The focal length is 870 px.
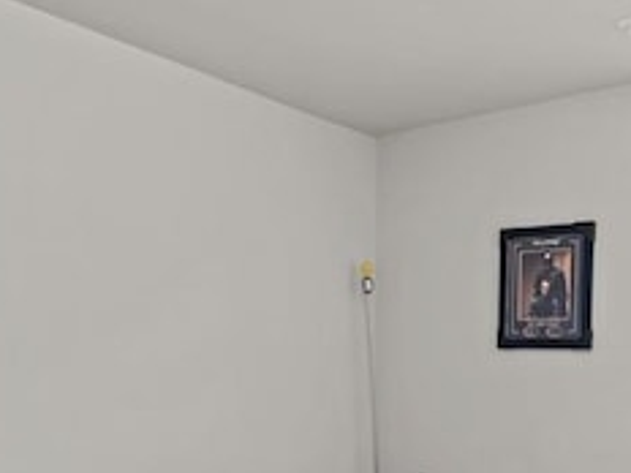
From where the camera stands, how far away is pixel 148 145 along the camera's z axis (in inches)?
153

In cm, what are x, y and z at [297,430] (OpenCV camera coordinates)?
(-8, 100, 440)

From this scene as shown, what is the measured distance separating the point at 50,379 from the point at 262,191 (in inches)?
56.9

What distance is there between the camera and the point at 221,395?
13.3 feet

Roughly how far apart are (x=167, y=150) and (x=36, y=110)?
613 millimetres

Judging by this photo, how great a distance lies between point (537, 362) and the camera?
13.9 ft

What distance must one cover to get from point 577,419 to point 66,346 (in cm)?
234

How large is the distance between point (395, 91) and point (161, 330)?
5.23 feet

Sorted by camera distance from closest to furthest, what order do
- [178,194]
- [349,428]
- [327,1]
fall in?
[327,1], [178,194], [349,428]

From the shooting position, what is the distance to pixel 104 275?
364 centimetres

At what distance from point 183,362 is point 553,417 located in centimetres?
179

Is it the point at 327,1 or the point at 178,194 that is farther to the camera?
the point at 178,194

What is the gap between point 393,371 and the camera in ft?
15.8

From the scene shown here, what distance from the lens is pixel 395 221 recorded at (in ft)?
16.2

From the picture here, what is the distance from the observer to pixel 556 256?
4.22 metres

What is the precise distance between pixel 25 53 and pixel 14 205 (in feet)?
1.87

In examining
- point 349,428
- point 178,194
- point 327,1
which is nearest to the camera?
point 327,1

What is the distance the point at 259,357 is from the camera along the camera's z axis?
13.9ft

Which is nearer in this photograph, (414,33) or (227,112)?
(414,33)

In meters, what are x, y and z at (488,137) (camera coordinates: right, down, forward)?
(0.91, -0.51, 4.59)

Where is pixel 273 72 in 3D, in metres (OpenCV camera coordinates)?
(-0.17, -0.72, 4.10)

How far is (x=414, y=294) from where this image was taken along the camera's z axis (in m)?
4.78

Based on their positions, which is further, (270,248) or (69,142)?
(270,248)
